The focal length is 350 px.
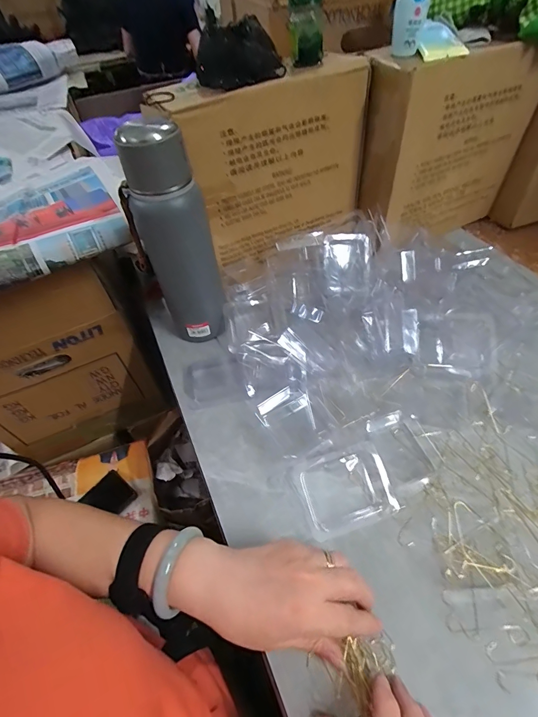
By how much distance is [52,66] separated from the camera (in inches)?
40.20

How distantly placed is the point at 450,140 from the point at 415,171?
0.066 metres

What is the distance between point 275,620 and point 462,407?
1.041ft

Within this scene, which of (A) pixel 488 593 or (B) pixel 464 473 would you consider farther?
(B) pixel 464 473

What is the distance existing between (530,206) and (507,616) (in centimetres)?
69.1

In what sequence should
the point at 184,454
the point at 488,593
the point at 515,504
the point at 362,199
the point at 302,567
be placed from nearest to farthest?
1. the point at 302,567
2. the point at 488,593
3. the point at 515,504
4. the point at 362,199
5. the point at 184,454

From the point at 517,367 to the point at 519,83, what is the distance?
42.3 centimetres

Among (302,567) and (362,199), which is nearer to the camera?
(302,567)

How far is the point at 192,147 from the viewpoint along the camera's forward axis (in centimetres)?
42.5

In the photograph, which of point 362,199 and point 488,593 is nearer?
point 488,593

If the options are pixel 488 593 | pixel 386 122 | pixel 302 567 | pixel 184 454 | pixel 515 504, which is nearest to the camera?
pixel 302 567

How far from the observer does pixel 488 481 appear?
372 mm

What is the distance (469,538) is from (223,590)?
0.236 m

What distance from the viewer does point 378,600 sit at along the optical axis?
314 millimetres

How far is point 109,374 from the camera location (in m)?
0.700

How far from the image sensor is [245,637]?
263 millimetres

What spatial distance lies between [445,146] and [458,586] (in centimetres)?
57.2

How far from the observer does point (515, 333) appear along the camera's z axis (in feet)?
1.600

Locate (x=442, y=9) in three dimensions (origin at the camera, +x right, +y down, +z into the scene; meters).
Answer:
(0.247, -0.498, 0.502)

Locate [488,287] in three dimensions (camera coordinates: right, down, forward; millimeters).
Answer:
(331, -107, 531)

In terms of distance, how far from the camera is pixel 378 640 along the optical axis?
294mm

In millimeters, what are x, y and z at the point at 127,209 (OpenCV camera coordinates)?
(-163, -171, 405)

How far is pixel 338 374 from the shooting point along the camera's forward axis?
17.79 inches
